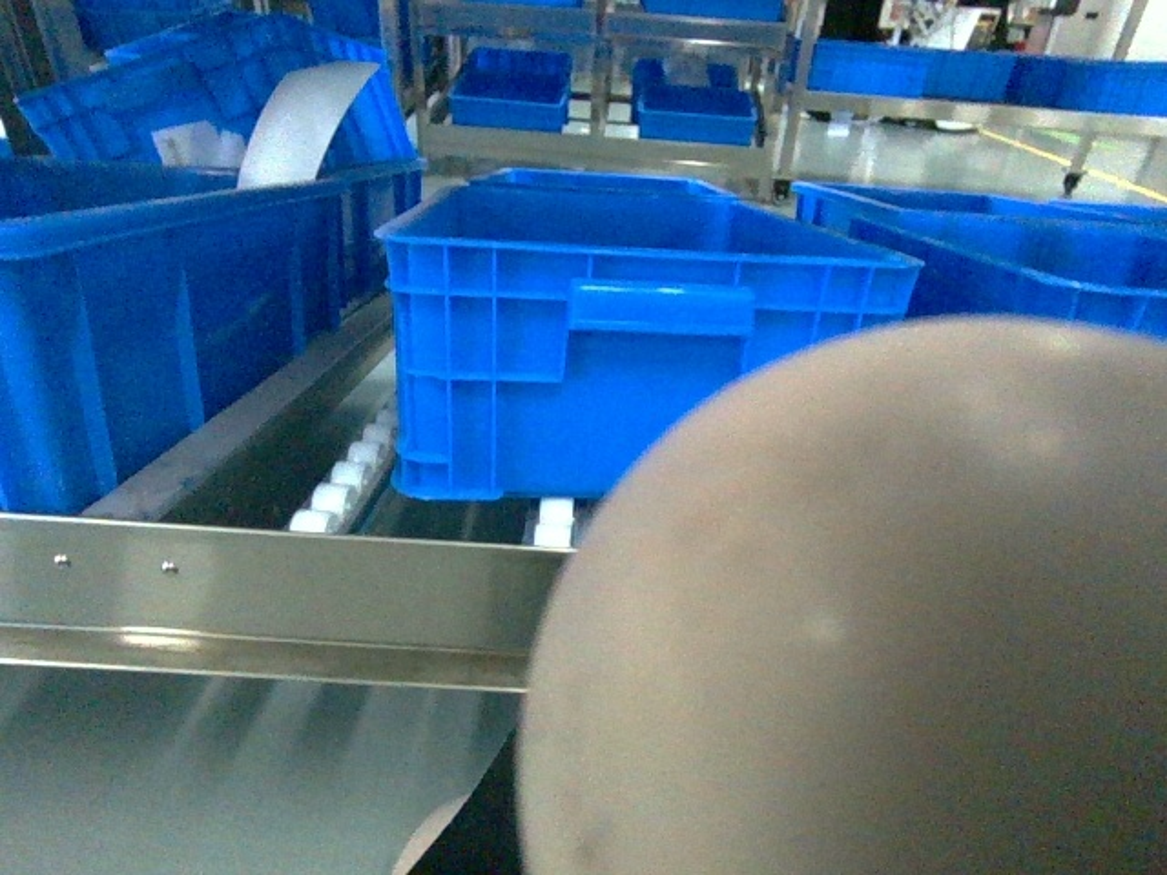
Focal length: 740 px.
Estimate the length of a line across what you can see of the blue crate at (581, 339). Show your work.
Real span ≈ 26.7 cm
Endpoints: (398, 343), (841, 334)
Span in pixels = √((841 - 398)² + (343 - 334)²) = 443 px
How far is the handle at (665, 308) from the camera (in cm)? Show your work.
Real span ≈ 10.4 cm
Endpoints: (572, 304), (754, 312)
Span in pixels = √((754 - 572)² + (312 - 304)²) = 182 px
Distance = focal length × real span / span in pixels = 740 × 10.4 / 182 = 42.3 cm
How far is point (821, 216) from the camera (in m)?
1.02
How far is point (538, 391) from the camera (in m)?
0.43
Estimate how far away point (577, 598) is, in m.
0.08
